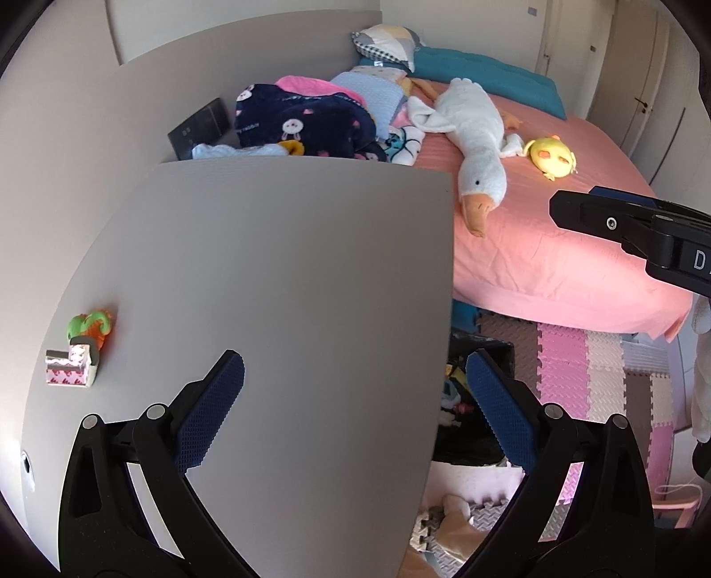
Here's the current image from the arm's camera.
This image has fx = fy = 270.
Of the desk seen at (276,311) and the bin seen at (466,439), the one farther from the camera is the bin.
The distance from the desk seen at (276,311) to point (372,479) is 5.6 in.
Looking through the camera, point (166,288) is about 8.9 in away.
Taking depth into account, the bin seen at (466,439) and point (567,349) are 24.5 in apart.
